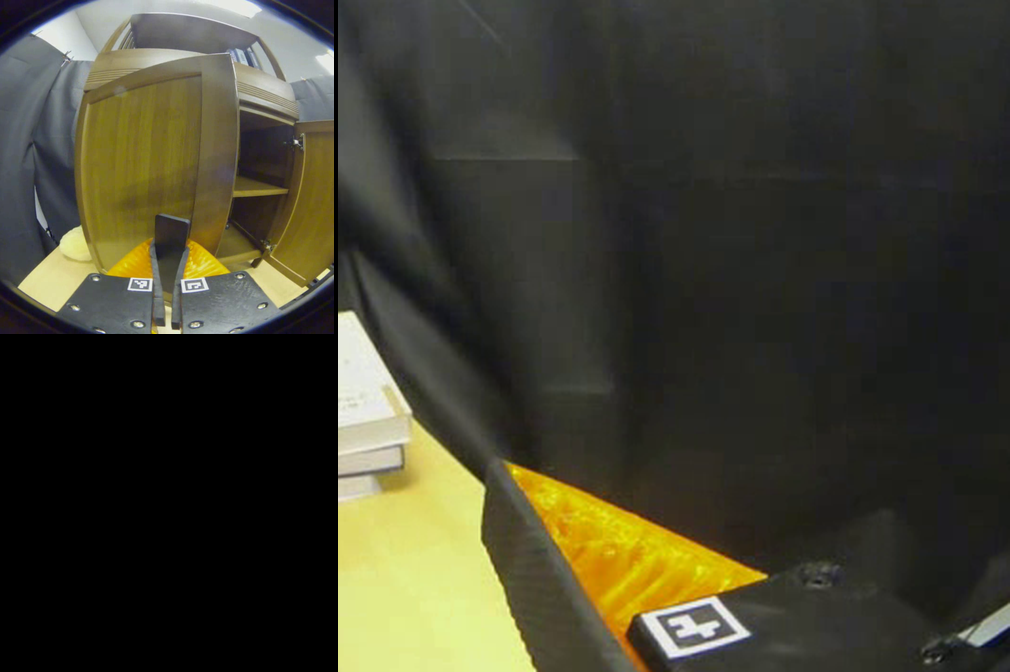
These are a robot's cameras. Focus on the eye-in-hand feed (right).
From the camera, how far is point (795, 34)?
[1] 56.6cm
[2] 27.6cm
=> 1
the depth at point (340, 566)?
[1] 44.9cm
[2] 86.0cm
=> 1
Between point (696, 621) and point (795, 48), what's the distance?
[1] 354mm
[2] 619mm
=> 2
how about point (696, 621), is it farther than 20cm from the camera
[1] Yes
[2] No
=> 2
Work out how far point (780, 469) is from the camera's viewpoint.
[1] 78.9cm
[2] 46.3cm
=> 1
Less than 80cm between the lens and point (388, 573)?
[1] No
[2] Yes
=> 2
